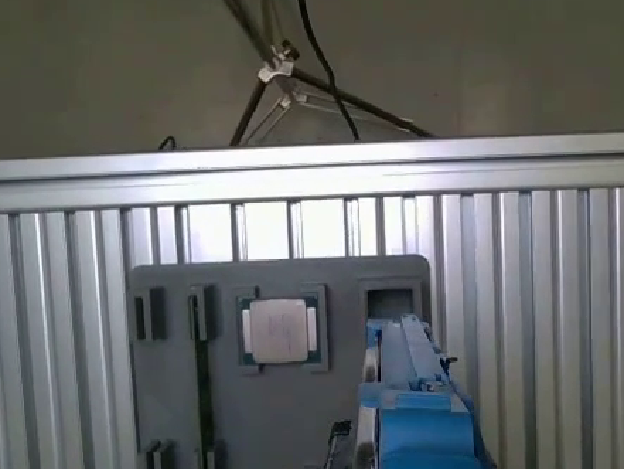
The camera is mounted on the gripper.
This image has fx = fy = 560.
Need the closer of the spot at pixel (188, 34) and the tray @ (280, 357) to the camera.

Going with the tray @ (280, 357).

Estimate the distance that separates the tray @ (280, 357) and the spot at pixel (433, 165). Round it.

I get 7 in.

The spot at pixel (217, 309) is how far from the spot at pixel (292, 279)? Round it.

2 in

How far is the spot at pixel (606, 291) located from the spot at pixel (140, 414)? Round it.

It comes to 13 in.

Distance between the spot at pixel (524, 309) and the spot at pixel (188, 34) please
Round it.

About 44 in.

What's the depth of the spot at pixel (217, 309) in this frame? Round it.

Around 15 in.

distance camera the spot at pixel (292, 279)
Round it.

Around 15 in.

